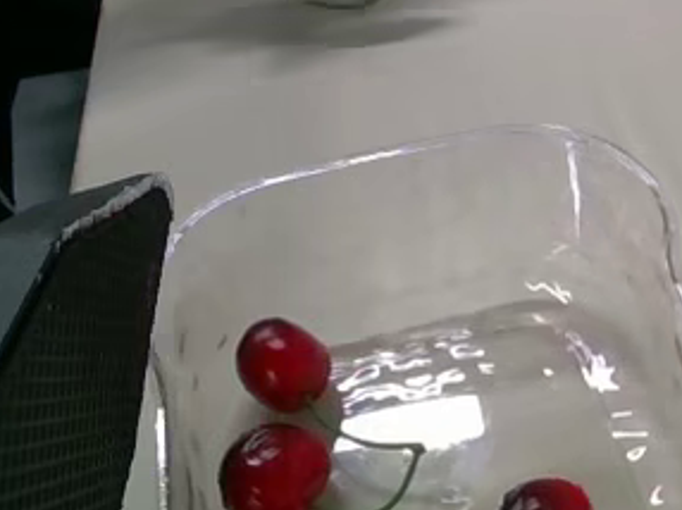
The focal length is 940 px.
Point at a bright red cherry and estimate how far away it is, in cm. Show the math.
Pixel: (284, 363)
Edge pixels: (241, 338), (323, 392)
Size in pixels = sqrt((323 - 241)**2 + (392 - 338)**2) = 98 px
True size ~ 3.1 cm
Distance = focal length * true size / size in pixels = 940 * 3.1 / 98 = 29.7 cm
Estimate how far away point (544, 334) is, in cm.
31.9
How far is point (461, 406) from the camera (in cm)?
30.4
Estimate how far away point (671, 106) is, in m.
0.378
